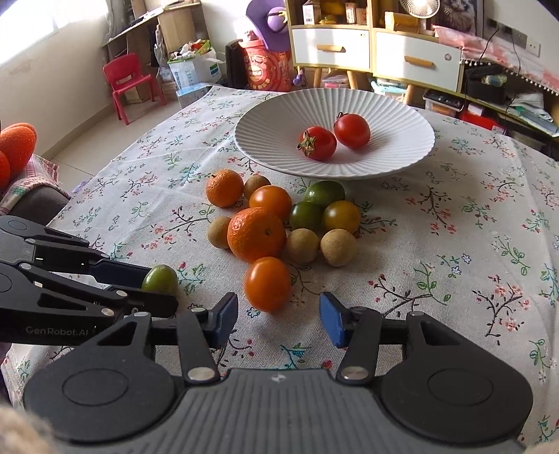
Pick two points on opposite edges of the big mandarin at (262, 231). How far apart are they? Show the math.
True size ≈ 4.0 cm
Opposite edges: (227, 242), (283, 226)
Apparent size = √((283 − 227)² + (242 − 226)²) = 58 px
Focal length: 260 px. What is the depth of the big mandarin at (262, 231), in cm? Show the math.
Distance = focal length × true size / apparent size = 260 × 4.0 / 58 = 17.9 cm
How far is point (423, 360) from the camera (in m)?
0.053
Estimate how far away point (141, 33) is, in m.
1.311
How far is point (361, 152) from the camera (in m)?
0.256
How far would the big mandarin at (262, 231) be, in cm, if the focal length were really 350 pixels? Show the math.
Distance = focal length × true size / apparent size = 350 × 4.0 / 58 = 24.1 cm
